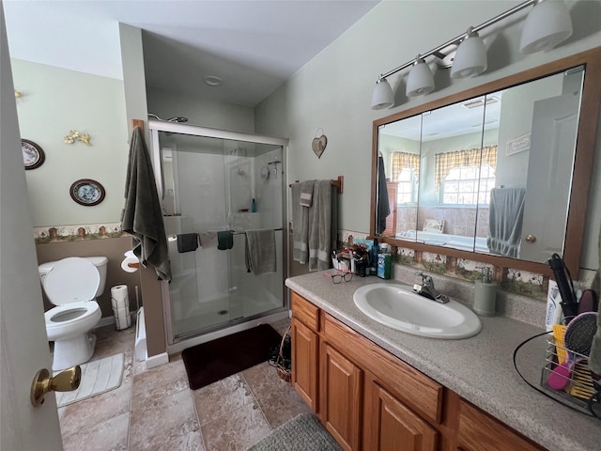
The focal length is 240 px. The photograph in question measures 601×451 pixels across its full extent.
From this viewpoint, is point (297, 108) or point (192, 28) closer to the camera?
point (192, 28)

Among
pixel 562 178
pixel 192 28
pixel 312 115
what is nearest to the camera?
pixel 562 178

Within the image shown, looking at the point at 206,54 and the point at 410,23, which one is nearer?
the point at 410,23

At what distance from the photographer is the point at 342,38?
1739 mm

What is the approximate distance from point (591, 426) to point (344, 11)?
2.07m

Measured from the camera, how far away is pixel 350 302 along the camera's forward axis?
1164mm

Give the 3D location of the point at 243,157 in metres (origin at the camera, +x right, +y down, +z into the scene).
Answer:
(-0.58, -0.69, 2.49)

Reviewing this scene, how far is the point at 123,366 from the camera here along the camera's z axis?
6.32 ft

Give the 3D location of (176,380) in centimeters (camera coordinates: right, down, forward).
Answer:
(-91, 113, 178)

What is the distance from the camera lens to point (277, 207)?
8.64 ft

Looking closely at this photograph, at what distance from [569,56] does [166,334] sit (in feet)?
9.22

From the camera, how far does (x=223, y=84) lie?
8.04 feet

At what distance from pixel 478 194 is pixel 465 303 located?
0.51 m

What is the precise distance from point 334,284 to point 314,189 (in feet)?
2.76

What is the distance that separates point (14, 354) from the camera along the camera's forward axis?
44cm

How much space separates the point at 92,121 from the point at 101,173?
1.60 feet

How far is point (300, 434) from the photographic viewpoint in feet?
4.49

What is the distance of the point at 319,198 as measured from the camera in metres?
1.89

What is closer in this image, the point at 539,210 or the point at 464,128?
the point at 539,210

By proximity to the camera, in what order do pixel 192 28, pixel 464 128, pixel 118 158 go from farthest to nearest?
pixel 118 158 → pixel 192 28 → pixel 464 128

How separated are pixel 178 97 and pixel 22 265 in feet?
8.85

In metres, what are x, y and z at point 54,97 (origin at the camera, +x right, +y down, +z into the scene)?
(-2.21, -1.16, 2.20)

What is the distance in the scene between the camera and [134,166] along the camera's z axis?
1.71m
